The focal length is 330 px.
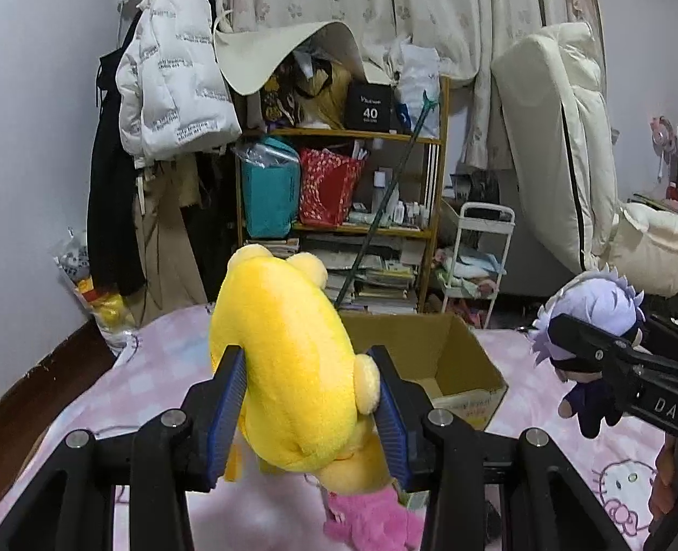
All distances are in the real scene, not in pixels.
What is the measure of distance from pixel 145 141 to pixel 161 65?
0.684ft

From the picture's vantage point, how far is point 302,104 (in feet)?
3.304

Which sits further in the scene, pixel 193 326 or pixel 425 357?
pixel 193 326

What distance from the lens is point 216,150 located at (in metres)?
0.956

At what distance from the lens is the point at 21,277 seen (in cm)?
69.6

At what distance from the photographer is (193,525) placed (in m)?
0.229

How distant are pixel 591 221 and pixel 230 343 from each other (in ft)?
3.235

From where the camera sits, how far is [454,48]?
3.328ft

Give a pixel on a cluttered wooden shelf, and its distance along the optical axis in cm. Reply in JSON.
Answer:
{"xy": [344, 187], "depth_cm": 108.0}

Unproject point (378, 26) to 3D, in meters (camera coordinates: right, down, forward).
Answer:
(0.190, -1.007, 1.080)

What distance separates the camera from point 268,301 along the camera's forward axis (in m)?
0.103

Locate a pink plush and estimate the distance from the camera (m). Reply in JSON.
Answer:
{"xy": [376, 528], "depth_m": 0.216}

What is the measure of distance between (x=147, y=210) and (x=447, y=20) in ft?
4.271

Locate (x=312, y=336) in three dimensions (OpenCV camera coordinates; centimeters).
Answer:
(-0.8, 1.8, 9.8)

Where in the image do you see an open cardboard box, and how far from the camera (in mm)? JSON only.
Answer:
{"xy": [463, 365], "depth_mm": 379}

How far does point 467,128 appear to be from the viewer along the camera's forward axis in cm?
122.3

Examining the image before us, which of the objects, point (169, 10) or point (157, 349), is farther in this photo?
point (169, 10)

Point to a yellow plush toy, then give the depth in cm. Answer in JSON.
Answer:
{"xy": [290, 360], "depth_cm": 9.5}

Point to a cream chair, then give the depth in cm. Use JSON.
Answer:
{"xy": [571, 149], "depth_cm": 67.5}

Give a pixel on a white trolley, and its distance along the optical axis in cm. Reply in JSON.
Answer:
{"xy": [473, 263], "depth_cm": 107.9}

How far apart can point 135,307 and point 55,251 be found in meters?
0.356

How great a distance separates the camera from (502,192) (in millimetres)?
1289

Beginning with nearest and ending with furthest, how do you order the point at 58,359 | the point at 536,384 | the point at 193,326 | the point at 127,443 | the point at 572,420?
the point at 127,443 < the point at 572,420 < the point at 536,384 < the point at 193,326 < the point at 58,359
